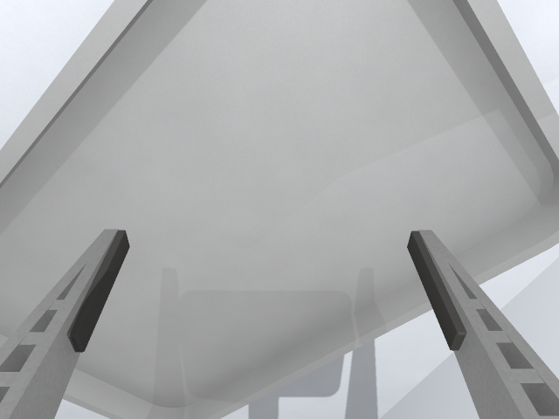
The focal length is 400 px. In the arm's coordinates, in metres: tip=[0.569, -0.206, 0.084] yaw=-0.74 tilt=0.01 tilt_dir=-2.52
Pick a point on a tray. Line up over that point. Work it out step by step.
Tray: pixel (271, 185)
Spot straight below the gripper: (270, 152)
Gap right in the picture ≈ 0.001 m
Gap up in the picture ≈ -0.016 m
Picture right, in the arm's axes = (cos(yaw), sin(yaw)) = (cos(-0.74), sin(-0.74)) = (0.738, -0.674)
Picture up, in the arm's axes = (-sin(yaw), cos(yaw)) = (0.674, 0.738)
Move = gap right × picture right + gap up × picture up = 0.001 × (0.738, -0.674) + (-0.016) × (0.674, 0.738) = (-0.010, -0.012) m
New position = tip + move = (0.569, -0.206) + (-0.010, -0.012) = (0.559, -0.218) m
Length of the move = √((-0.010)² + (-0.012)²) = 0.016 m
Already lined up (within 0.02 m)? 0.016 < 0.02, so yes
